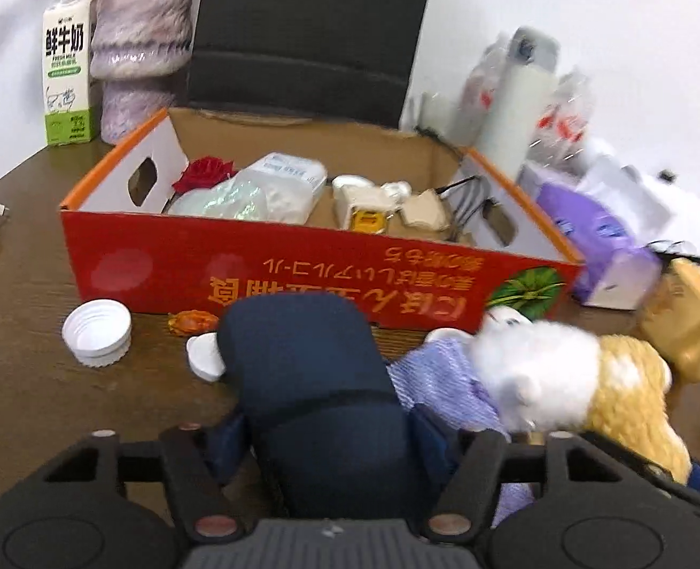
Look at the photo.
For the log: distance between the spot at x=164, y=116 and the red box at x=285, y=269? 24.9 cm
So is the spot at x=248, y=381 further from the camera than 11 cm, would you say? yes
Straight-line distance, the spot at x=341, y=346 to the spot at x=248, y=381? 4.0 cm
